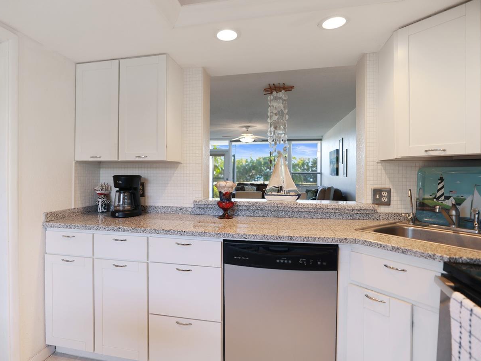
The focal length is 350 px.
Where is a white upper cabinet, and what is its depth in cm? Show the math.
Pixel: (441, 83)
Edge pixels: (432, 155), (449, 10)
Span in the image = √((449 - 432)² + (155 - 10)²) = 146 px
Real span ≈ 65.8 cm
Depth = focal length · real span / span in the image = 350 · 65.8 / 146 = 157.7 cm
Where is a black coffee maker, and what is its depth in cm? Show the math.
Pixel: (127, 196)
Edge pixels: (125, 216), (128, 174)
Span in the image = √((128 - 125)² + (216 - 174)²) = 42 px
Real span ≈ 25.4 cm
Depth = focal length · real span / span in the image = 350 · 25.4 / 42 = 211.7 cm
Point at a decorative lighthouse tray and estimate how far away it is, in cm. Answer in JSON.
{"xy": [470, 195], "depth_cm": 171.5}
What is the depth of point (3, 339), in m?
1.72
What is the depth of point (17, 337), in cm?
175.1
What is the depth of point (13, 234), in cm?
172.4
